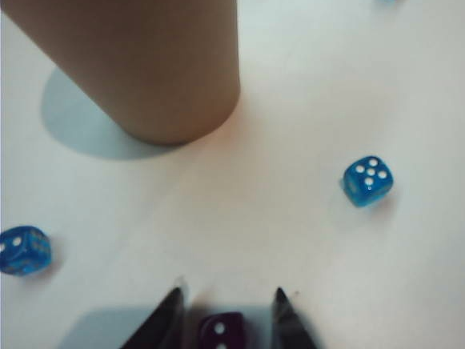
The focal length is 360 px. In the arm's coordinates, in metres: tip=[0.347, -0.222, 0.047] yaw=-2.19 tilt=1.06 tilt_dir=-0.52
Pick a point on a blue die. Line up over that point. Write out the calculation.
Blue die: at (26, 252)
Where the gripper would land: (230, 305)
Offset right in the image ~ -0.063 m
Offset up in the image ~ 0.014 m
Image right, in the arm's axes = (cos(yaw), sin(yaw)) = (cos(-2.19), sin(-2.19)) = (-0.580, -0.814)
Image up, in the arm's axes = (-sin(yaw), cos(yaw)) = (0.814, -0.580)
Move = offset right * image right + offset up * image up = -0.063 * (-0.580, -0.814) + 0.014 * (0.814, -0.580) = (0.048, 0.043) m
New position = tip + move = (0.347, -0.222) + (0.048, 0.043) = (0.395, -0.179) m
Distance to move = sqrt(0.048**2 + 0.043**2) = 0.064 m
Already lined up (within 0.02 m)? 0.064 >= 0.02, so no
